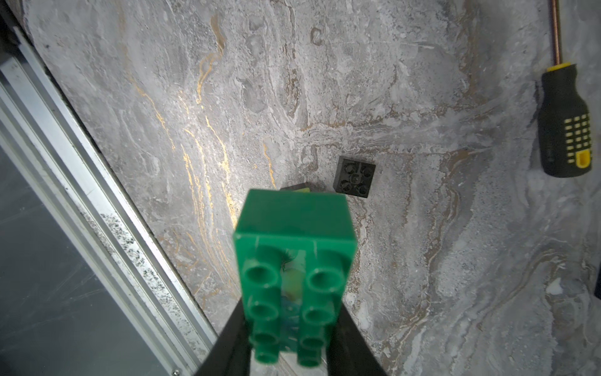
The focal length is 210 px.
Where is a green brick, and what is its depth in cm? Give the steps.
Position in the image: (295, 242)
Edge pixels: (239, 275), (346, 281)
Apparent size = √((346 - 239)² + (281 - 275)²) = 107 px
True size ≈ 2.8 cm
Distance = focal length × true size / apparent size = 210 × 2.8 / 107 = 5.5 cm
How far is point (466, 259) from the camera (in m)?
0.243
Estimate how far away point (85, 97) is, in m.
0.208
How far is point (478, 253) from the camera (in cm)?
24.1
